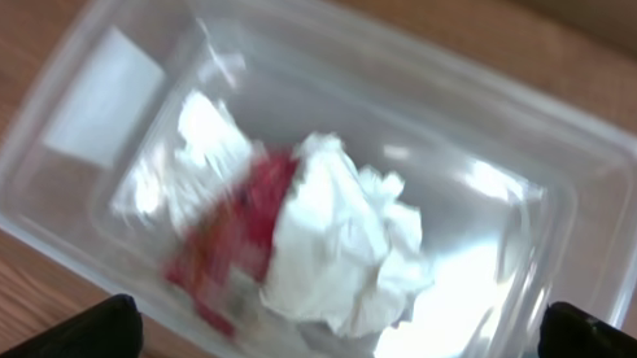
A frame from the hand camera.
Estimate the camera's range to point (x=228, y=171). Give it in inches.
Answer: 11.8 in
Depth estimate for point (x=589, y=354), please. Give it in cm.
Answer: 7.5 cm
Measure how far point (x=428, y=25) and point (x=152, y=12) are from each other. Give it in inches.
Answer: 8.1 in
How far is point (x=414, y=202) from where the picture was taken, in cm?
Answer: 31.0 cm
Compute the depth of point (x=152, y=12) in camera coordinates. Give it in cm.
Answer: 27.8 cm
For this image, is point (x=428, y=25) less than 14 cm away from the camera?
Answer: No
